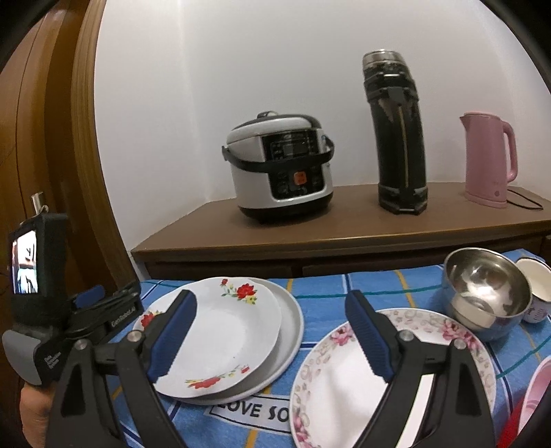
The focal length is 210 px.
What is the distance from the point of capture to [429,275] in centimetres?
23.4

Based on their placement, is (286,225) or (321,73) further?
(321,73)

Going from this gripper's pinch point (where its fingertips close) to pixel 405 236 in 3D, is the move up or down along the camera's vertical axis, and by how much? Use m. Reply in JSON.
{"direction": "up", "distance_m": 0.036}

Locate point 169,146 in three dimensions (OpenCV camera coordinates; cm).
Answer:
(-30.4, -27.3, 55.6)

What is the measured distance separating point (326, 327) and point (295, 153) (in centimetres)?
28.0

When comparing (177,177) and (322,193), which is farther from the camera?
(177,177)

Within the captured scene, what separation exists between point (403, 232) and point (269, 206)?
0.233m

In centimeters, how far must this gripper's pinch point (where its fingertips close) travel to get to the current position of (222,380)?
9.2

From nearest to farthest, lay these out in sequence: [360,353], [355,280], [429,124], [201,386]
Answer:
[201,386] < [360,353] < [355,280] < [429,124]

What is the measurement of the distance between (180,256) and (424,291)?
41.1 centimetres

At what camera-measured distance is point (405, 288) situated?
8.99 inches

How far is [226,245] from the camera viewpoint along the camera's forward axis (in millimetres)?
350

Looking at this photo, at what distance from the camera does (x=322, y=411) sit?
0.116 metres

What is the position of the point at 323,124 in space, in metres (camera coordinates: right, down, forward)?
(0.173, -0.351, 0.584)

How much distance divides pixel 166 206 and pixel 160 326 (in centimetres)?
54.6

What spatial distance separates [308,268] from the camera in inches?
13.10

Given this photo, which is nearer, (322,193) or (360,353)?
(360,353)

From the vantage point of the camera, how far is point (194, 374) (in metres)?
0.167

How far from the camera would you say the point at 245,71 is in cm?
55.7

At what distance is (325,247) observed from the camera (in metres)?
0.310

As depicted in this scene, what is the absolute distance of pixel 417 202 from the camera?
326mm

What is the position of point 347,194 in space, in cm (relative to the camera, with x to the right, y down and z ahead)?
(21.0, -11.0, 52.9)

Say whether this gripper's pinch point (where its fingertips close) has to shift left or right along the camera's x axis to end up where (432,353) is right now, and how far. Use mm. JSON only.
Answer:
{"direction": "right", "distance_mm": 66}

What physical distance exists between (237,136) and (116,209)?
1.009 ft

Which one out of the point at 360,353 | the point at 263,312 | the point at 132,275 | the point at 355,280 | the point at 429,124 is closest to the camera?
the point at 360,353

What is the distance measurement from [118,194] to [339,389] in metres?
0.517

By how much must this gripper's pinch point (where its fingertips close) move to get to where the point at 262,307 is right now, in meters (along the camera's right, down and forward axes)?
(-0.009, 0.043, 0.095)
